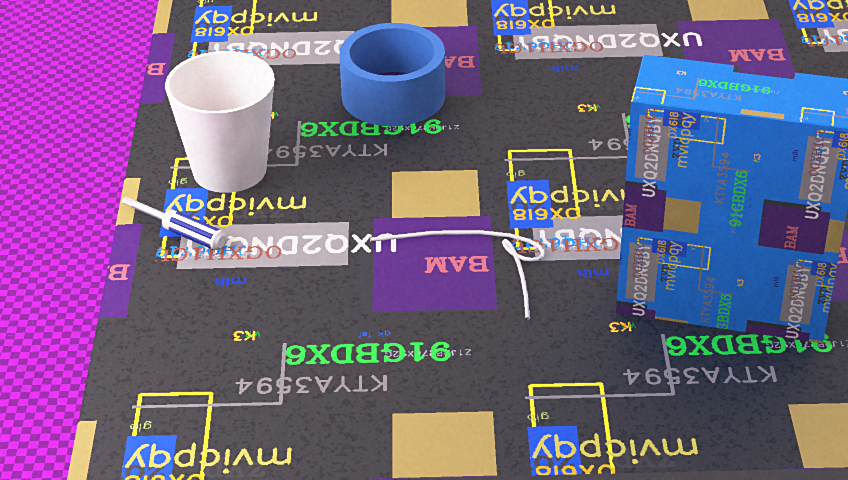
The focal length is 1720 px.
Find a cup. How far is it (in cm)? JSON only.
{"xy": [226, 135], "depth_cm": 141.2}
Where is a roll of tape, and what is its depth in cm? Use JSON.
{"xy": [387, 57], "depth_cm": 158.5}
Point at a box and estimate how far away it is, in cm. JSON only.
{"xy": [734, 197], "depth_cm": 123.9}
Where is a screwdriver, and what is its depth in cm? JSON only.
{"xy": [184, 225], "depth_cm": 140.4}
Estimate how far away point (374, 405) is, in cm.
126.5
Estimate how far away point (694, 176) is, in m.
1.24
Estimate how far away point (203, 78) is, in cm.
146.6
